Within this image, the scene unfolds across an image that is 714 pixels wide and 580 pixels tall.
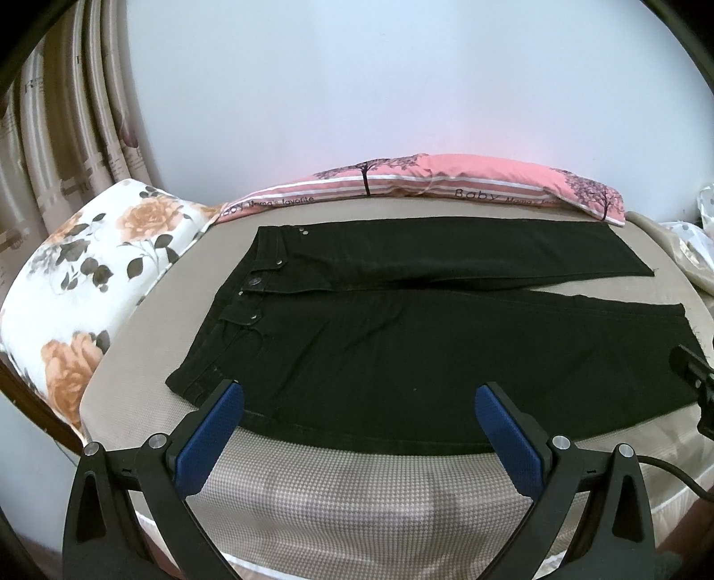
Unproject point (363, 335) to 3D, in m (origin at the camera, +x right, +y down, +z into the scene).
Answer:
(0.005, 0.035, 0.285)

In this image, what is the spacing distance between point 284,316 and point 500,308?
0.832 ft

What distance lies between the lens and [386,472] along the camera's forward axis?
7.02 inches

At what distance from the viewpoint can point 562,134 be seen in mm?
476

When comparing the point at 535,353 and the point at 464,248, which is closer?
the point at 535,353

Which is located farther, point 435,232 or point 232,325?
point 435,232

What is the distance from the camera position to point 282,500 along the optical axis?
0.161 metres

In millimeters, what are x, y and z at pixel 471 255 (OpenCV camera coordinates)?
(162, -66, 368)

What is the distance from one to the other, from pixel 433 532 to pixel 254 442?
0.538 ft

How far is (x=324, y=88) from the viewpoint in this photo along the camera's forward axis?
1.780 feet

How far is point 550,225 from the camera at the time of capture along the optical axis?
1.397 ft

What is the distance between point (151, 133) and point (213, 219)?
0.574 metres

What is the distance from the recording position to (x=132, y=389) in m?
0.262

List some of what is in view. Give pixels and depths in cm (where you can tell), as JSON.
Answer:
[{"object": "pink pillow", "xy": [429, 179], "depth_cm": 49.2}, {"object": "black pants", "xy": [402, 339], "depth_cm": 27.8}, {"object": "beige checked bed cover", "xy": [357, 495], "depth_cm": 16.3}, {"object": "floral pillow", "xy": [85, 277]}]

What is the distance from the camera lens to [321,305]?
0.324m

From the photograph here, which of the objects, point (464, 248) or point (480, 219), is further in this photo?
point (480, 219)

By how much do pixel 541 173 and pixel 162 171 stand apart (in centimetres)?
118.8

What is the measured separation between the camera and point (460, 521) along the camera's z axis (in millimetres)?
137
